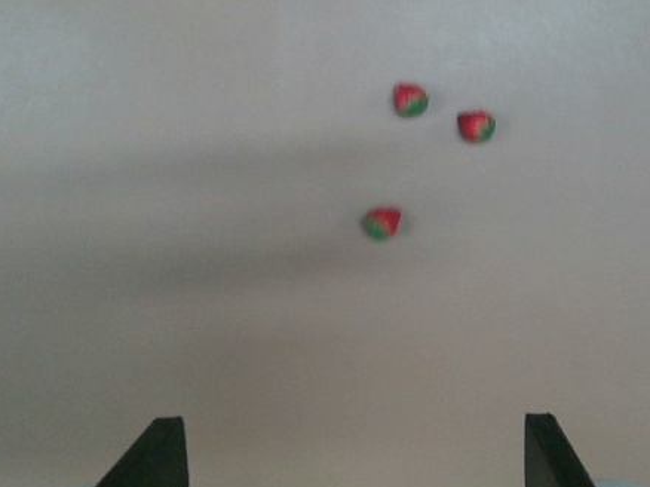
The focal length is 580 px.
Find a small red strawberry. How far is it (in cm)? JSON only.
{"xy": [477, 123], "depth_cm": 55.2}
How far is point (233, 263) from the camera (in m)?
0.610
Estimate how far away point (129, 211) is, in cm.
59.8
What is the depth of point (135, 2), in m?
0.547
